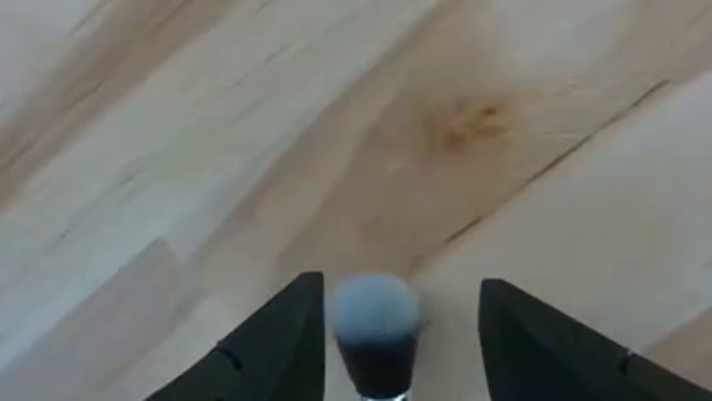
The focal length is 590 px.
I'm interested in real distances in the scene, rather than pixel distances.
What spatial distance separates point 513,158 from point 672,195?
32 millimetres

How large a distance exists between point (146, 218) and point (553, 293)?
0.088 m

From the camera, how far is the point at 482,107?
11.5cm

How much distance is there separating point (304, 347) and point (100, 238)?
0.232ft

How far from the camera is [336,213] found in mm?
123

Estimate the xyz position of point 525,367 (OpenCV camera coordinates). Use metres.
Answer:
(0.024, 0.024, 0.083)

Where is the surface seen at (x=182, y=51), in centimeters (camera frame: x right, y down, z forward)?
(-3.5, -3.0, 11.7)

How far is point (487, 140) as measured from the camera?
11.7 cm

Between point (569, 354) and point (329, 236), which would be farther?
point (329, 236)

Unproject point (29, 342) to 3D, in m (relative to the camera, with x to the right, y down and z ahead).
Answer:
(-0.077, 0.034, 0.138)

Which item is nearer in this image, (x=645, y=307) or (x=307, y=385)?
(x=307, y=385)

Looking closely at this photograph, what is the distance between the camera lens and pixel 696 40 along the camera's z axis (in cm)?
10.8

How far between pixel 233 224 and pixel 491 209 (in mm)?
54

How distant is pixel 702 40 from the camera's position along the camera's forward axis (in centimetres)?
10.8

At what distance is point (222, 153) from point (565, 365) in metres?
0.079

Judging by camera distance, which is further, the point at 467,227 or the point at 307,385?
the point at 467,227

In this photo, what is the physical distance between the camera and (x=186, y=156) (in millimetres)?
123

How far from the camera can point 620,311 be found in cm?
12.3

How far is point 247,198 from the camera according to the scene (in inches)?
4.87

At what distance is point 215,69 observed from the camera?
0.118m
